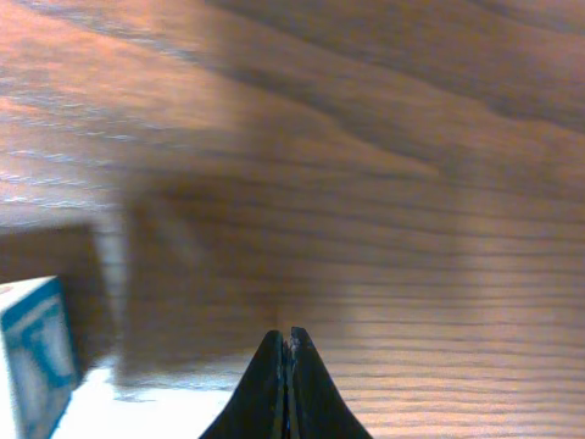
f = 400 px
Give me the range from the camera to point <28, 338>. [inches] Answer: 2.9in.
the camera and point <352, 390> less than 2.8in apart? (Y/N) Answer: N.
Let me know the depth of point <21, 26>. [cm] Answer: 8.3cm.
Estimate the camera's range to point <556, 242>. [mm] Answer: 123mm.
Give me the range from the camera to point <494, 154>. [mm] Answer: 115mm.
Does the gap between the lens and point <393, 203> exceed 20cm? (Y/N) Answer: N.
